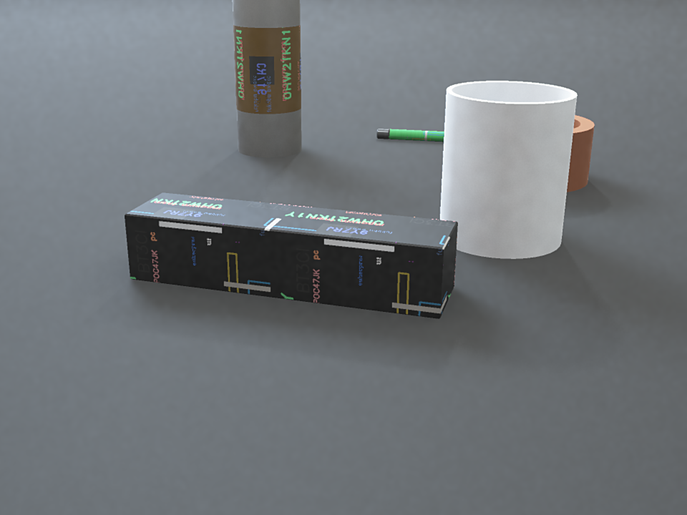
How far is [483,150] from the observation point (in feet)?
1.68

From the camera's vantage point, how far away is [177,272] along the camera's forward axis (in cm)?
48.3

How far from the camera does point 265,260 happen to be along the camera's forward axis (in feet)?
1.52

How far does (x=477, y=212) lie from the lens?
0.53 metres

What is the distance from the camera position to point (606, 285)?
0.49m

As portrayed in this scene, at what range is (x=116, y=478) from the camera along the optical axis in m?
0.31

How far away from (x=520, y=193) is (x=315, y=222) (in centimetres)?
13.4

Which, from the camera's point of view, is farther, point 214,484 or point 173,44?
point 173,44

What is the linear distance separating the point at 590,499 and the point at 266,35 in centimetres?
53.1

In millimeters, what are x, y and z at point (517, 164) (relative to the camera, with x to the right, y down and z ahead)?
(106, -56, 508)

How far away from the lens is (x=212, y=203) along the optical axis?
1.637 ft

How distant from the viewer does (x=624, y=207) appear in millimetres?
632

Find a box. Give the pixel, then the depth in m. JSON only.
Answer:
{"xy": [295, 252], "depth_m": 0.457}

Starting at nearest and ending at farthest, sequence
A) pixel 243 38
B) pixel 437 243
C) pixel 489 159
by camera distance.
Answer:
pixel 437 243, pixel 489 159, pixel 243 38

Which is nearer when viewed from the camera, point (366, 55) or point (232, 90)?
point (232, 90)

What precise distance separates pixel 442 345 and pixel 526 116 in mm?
161

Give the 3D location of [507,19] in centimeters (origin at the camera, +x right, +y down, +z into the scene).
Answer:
(39.9, -57.8, 203.4)

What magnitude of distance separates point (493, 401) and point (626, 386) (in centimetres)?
6.4
